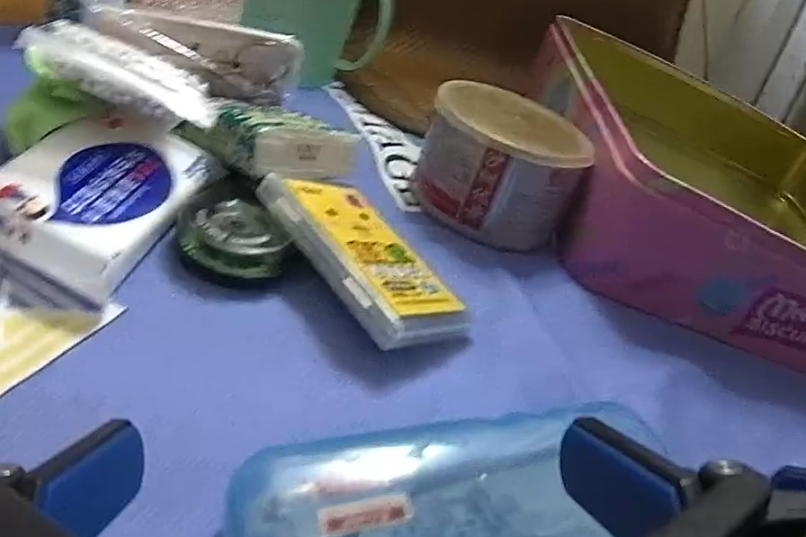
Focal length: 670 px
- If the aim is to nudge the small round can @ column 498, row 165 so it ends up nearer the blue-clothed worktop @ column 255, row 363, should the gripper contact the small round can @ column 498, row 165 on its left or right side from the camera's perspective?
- Right
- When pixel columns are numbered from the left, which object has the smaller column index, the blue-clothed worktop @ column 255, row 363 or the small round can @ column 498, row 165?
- The blue-clothed worktop
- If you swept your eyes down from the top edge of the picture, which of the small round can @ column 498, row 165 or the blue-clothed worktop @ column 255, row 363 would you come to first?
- The small round can
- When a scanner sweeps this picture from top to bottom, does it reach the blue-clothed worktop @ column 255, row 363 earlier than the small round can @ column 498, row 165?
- No
